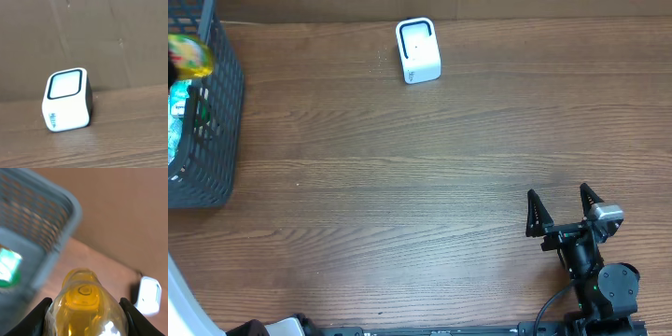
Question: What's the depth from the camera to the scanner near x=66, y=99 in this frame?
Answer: 52.1 centimetres

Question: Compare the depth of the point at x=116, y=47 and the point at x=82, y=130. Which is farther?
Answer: The point at x=116, y=47

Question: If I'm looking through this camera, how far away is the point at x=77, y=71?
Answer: 58.1 centimetres

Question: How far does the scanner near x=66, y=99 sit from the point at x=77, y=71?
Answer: 8.5 centimetres

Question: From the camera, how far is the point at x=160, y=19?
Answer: 55.6 centimetres

